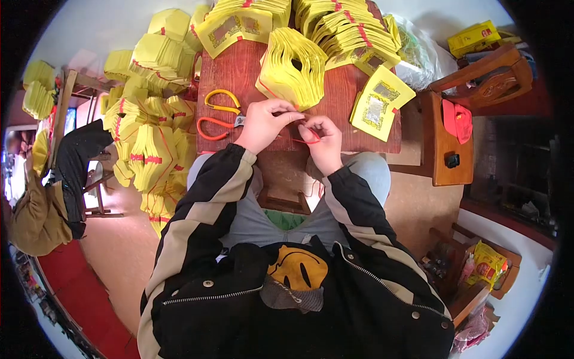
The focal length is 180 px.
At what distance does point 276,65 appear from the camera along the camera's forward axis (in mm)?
310

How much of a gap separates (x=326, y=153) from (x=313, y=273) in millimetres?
233

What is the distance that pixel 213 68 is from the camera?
41.2cm

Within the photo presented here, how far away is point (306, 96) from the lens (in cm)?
32.7

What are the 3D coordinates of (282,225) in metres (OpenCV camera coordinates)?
(0.002, 0.151, 0.621)

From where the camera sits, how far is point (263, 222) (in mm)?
482

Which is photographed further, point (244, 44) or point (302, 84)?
point (244, 44)

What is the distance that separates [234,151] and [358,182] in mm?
261

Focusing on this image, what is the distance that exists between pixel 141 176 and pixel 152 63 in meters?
0.418

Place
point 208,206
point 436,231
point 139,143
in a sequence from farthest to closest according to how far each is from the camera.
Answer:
point 436,231
point 139,143
point 208,206

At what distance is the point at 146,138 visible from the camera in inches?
15.09

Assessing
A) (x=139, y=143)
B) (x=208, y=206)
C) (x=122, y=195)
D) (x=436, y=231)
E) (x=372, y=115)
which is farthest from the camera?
(x=436, y=231)

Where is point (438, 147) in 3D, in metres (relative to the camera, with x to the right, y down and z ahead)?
(0.637, -0.136, 0.534)

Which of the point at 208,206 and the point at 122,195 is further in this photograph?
the point at 122,195

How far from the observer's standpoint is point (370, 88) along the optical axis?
425mm

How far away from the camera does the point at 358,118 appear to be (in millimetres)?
460

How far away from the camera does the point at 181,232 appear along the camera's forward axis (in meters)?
0.271

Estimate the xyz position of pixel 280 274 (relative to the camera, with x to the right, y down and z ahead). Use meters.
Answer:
(-0.003, 0.174, 0.312)

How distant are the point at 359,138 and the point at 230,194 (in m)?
0.374

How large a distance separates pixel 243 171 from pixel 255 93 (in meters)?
0.224

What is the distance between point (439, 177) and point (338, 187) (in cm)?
56.5

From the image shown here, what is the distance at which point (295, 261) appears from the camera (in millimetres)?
312

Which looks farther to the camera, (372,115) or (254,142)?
(372,115)
